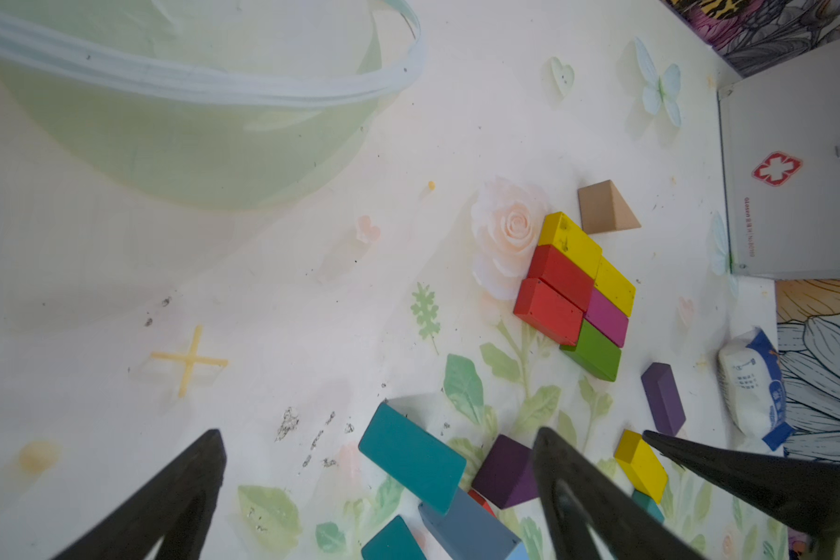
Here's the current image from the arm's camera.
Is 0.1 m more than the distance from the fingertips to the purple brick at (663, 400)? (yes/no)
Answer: no
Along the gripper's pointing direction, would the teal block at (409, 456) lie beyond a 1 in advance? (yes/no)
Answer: yes
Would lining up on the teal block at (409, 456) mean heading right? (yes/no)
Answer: yes
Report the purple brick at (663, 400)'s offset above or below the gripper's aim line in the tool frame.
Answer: down by 0.160 m
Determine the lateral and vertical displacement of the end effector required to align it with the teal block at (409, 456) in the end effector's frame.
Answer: right by 0.015 m, down by 0.082 m
